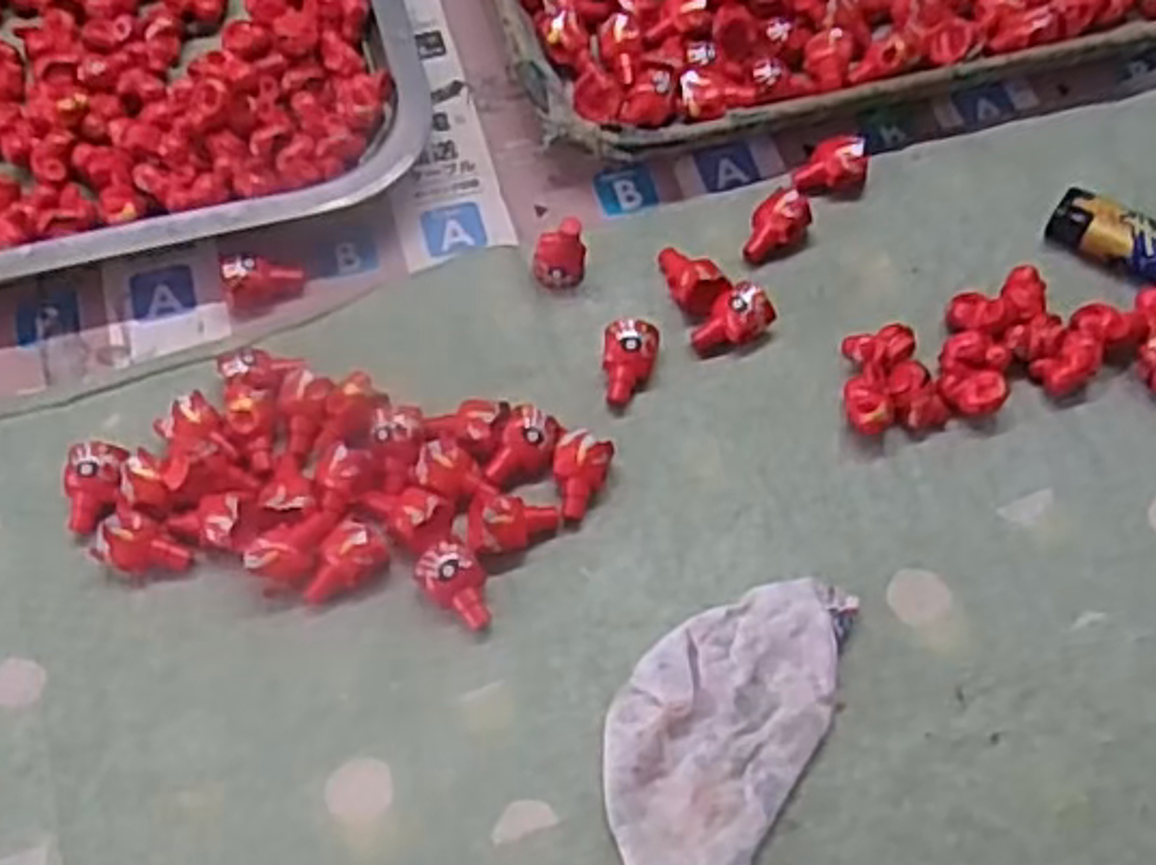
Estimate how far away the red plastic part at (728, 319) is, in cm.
37.3
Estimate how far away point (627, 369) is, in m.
0.360
